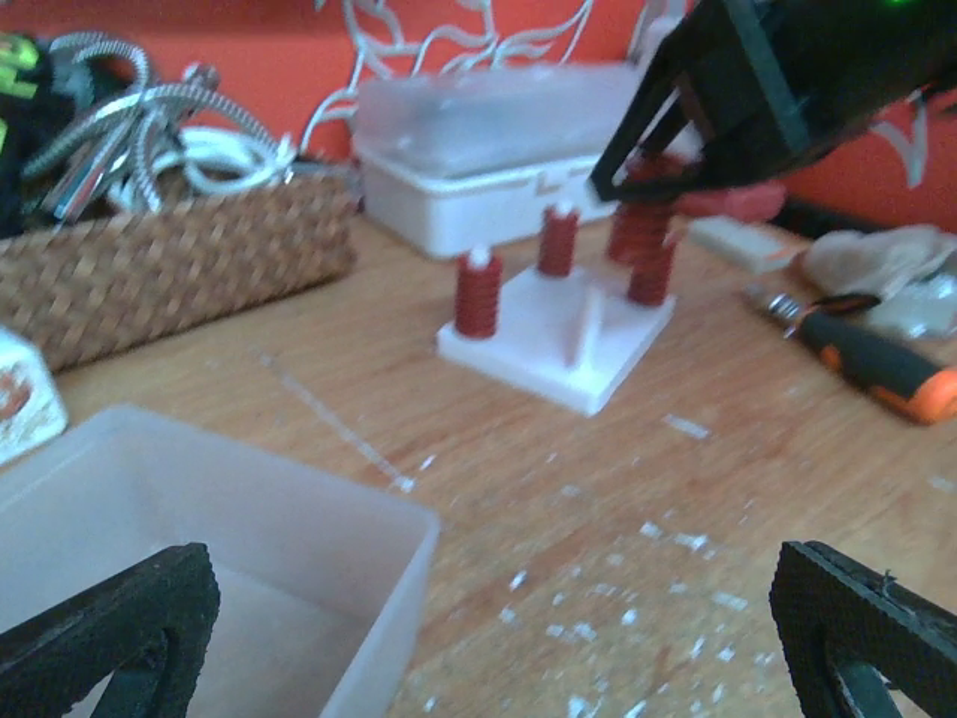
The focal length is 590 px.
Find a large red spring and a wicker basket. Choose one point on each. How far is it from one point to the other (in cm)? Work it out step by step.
Large red spring: at (480, 269), depth ≈ 36.5 cm
Wicker basket: at (91, 290), depth ≈ 34.2 cm
Gap across the image ≈ 23.1 cm
Depth gap = 36.5 − 34.2 = 2.3 cm
Distance = √(gap across the image² + depth gap²) = √(23.1² + 2.3²) = 23.2 cm
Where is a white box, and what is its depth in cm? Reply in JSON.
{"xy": [320, 557], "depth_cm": 22.0}
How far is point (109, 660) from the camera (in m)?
0.071
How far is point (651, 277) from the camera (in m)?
0.431
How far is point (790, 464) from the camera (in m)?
0.331
